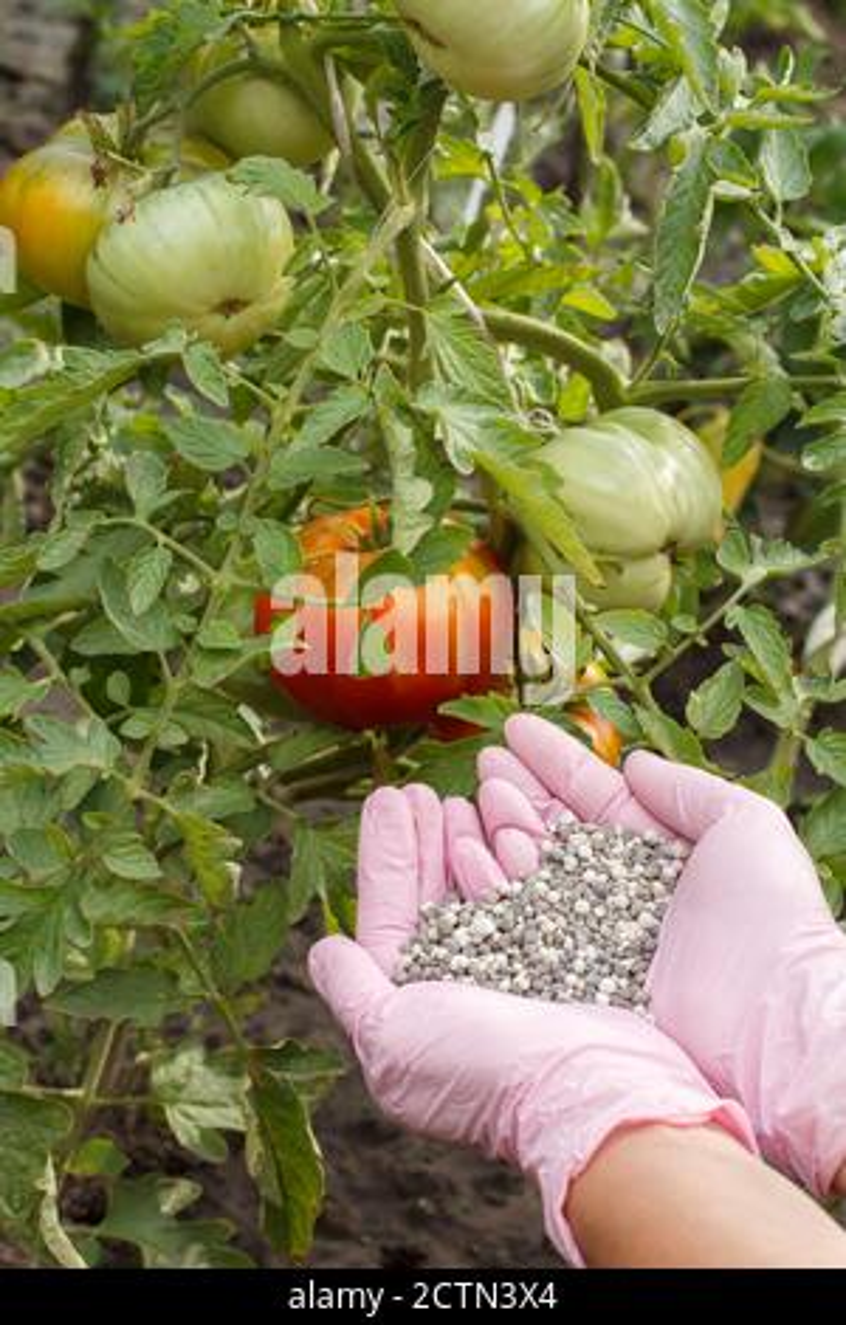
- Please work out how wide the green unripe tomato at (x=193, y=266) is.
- Just about 8 cm.
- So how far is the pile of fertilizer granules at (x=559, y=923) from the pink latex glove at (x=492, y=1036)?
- About 8 cm apart.
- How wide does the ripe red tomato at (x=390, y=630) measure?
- 9 cm wide.
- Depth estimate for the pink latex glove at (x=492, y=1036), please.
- Maybe 120 cm.
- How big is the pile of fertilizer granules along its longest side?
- Maybe 11 cm.
